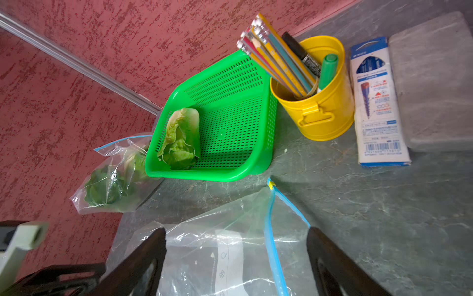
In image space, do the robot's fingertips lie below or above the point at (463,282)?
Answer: The robot's fingertips appear above the point at (463,282) in the picture.
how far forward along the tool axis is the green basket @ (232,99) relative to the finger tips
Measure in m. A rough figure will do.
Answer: 0.40 meters from the fingertips.
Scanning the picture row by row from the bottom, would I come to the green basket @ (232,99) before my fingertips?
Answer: No.
